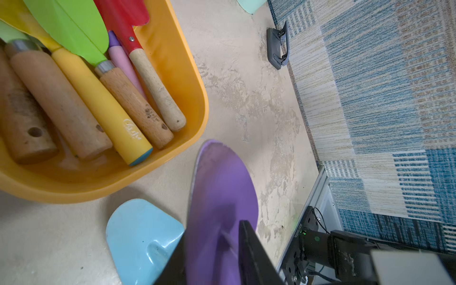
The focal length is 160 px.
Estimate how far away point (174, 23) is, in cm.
16.8
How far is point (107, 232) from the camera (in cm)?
15.4
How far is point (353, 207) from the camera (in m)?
0.58
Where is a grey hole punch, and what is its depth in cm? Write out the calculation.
Location: (274, 35)
Endpoints: (277, 29), (279, 69)
Span in the image = √((279 - 277)² + (69 - 29)²) = 40 px
True span ≈ 11.2 cm
Depth = focal length · true span / span in the image = 160 · 11.2 / 40 = 44.8 cm
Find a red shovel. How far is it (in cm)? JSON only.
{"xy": [124, 14], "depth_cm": 16.8}
